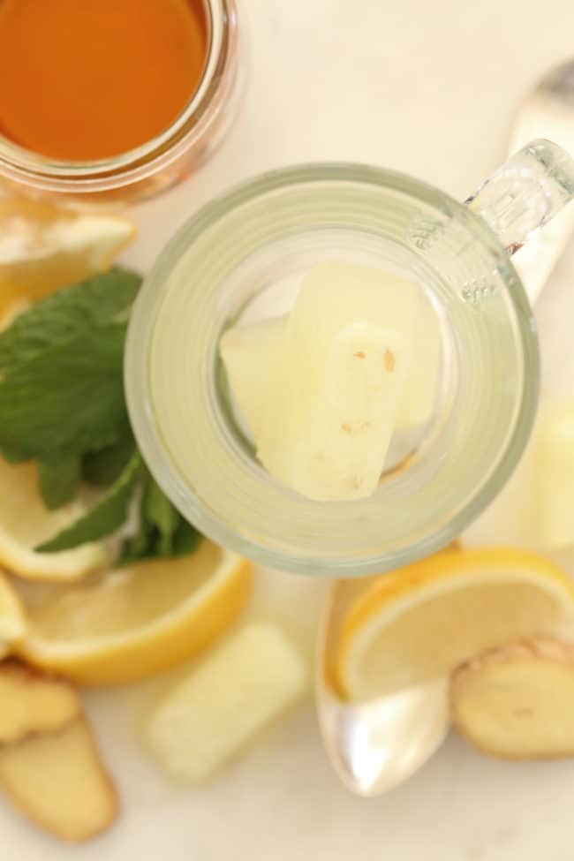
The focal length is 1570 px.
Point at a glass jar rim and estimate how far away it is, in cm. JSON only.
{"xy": [146, 336], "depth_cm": 31.5}
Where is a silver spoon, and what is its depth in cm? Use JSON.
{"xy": [377, 721], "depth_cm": 37.3}
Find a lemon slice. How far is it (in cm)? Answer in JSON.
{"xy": [136, 616], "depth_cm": 36.8}
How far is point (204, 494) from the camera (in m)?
0.32
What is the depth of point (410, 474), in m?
0.33
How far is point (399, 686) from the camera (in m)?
0.37
